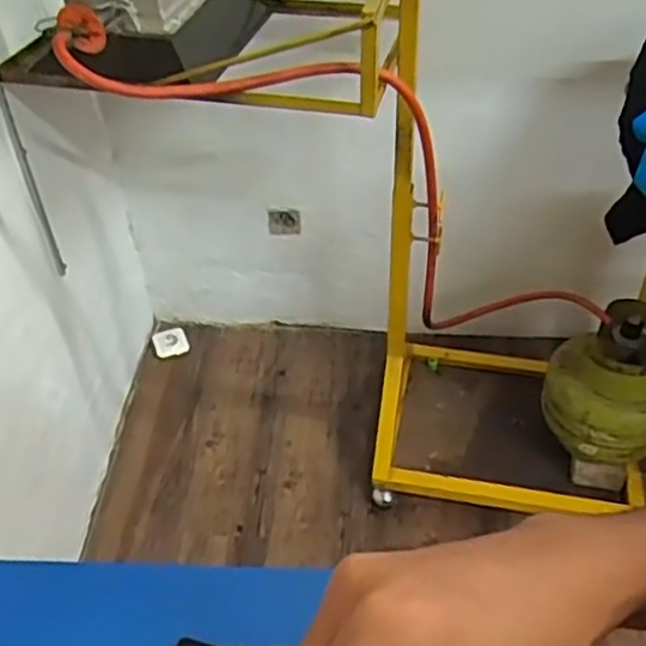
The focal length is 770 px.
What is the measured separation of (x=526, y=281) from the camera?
190.4 centimetres

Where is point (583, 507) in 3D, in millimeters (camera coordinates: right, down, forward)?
(517, 366, 1551)

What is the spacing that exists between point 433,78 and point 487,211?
1.362ft

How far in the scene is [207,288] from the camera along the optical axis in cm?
203.4

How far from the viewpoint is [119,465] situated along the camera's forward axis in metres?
1.81

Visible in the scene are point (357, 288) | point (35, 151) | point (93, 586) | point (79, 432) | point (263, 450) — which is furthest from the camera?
point (357, 288)

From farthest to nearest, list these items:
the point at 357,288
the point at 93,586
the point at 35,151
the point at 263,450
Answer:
the point at 357,288 → the point at 263,450 → the point at 35,151 → the point at 93,586

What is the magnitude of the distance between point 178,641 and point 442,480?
99.4 cm

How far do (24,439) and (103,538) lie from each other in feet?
1.26

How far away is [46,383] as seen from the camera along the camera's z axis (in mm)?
1492

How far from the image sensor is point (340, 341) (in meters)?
2.04

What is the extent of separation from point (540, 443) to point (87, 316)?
107.0cm

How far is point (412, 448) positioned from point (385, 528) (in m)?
0.18

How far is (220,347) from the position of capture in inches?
80.98

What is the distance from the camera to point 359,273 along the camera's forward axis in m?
1.98

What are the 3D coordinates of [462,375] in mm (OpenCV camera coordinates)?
(334, 124, 1856)

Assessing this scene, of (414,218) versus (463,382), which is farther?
(463,382)

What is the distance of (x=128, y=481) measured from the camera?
1.79 meters

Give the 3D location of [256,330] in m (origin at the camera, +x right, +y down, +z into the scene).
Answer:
(-0.178, 0.019, 2.083)

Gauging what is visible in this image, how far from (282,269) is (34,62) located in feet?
2.84

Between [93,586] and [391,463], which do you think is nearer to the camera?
[93,586]

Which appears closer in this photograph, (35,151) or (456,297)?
(35,151)

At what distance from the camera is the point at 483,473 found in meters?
1.69
